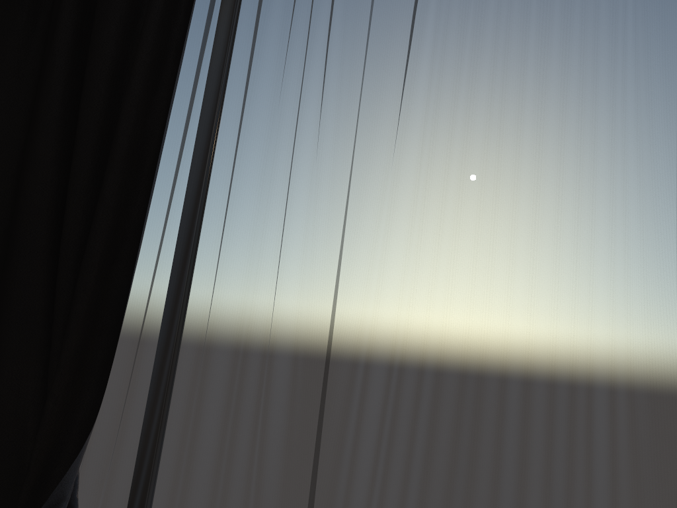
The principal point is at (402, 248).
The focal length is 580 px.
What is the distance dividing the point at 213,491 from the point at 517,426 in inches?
41.7

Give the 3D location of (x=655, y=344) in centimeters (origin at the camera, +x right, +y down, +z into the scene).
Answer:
(76, 29, 174)

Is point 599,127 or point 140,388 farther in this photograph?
point 140,388

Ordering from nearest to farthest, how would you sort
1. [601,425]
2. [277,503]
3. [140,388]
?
1. [601,425]
2. [277,503]
3. [140,388]

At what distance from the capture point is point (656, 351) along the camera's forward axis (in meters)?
1.74

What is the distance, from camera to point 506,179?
1982 millimetres

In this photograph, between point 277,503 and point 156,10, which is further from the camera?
point 156,10

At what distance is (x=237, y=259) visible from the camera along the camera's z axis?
7.00 ft

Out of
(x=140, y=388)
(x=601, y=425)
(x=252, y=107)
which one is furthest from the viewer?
(x=252, y=107)

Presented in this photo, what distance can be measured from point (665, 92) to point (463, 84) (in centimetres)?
67

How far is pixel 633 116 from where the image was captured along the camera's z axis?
6.24 feet

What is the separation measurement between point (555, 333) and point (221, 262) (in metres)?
1.19

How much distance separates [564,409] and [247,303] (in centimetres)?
115

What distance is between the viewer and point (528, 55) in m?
2.08

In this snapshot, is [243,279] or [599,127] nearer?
[599,127]

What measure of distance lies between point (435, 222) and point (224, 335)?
0.85m

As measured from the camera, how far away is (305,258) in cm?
210

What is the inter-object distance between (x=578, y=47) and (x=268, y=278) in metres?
1.36

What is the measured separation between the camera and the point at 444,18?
2152mm

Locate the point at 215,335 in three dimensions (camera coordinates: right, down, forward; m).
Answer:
(-0.66, 0.31, 2.05)

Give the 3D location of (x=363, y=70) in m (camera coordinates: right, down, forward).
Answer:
(-0.14, -0.67, 2.19)

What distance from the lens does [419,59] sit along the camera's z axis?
82.3 inches

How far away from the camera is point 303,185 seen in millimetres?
2139
